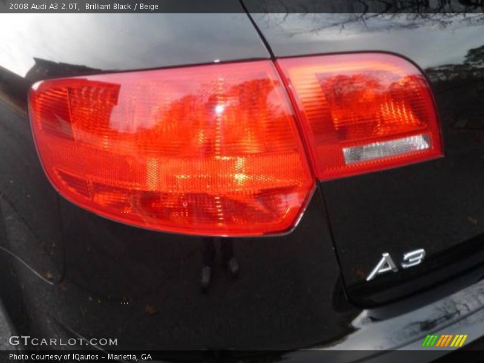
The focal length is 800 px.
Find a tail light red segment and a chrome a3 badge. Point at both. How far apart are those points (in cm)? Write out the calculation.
Tail light red segment: pixel (229, 138), depth ~ 82.2 cm
Chrome a3 badge: pixel (392, 266), depth ~ 92.3 cm
Difference in the image plane ~ 23.5 cm
Depth difference = 92.3 - 82.2 = 10.1 cm
Straight-line distance = sqrt(difference in the image plane**2 + depth difference**2) = sqrt(23.5**2 + 10.1**2) = 25.6 cm
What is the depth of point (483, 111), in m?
0.939
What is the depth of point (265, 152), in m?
0.832
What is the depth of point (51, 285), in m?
0.963
